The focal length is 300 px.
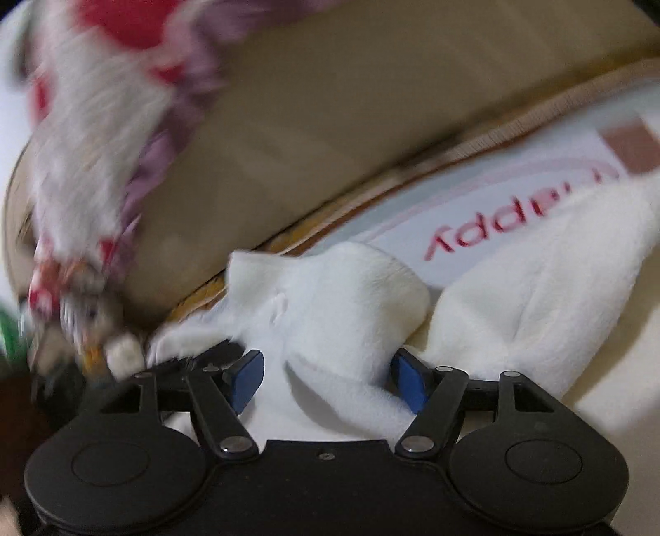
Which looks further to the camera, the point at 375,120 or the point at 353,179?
the point at 353,179

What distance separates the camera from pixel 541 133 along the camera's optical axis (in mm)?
158

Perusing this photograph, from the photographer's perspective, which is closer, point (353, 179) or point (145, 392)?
point (145, 392)

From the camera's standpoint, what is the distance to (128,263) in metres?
0.590

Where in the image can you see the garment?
[351,297]

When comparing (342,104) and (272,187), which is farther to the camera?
(272,187)

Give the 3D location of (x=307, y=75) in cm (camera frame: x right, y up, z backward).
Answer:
(-1.8, 20.0, -24.3)

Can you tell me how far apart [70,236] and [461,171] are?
78.8 cm

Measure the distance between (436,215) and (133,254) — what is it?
594mm

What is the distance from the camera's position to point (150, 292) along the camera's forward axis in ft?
2.247

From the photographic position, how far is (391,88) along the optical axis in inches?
9.52

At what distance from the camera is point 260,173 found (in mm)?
357

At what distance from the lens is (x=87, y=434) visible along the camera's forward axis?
48mm

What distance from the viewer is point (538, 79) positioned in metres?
0.184

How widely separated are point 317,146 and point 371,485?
32.9 cm

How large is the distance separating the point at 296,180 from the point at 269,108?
10.0 cm

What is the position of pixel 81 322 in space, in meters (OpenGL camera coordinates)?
(-0.651, -0.098, -0.619)

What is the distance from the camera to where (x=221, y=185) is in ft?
1.256
